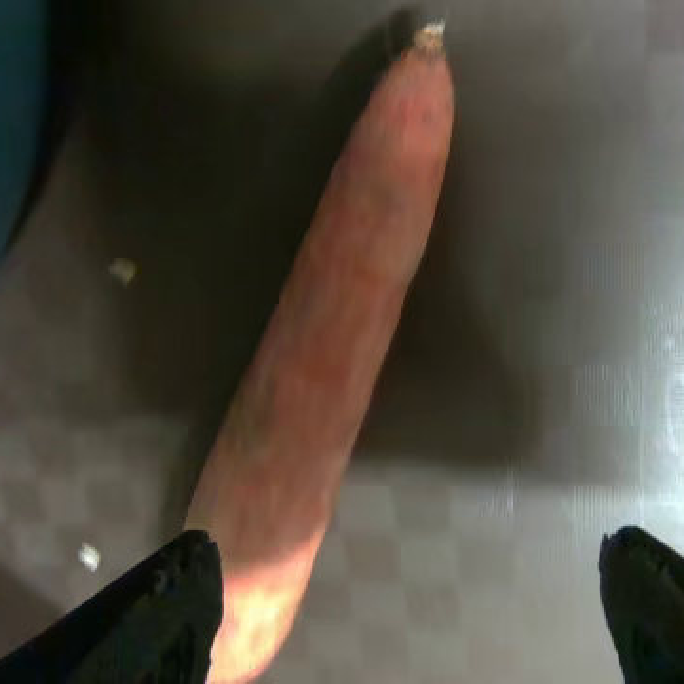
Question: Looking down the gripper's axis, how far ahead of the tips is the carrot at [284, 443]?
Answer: Around 0.023 meters.

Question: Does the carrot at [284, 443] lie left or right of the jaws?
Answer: Left.

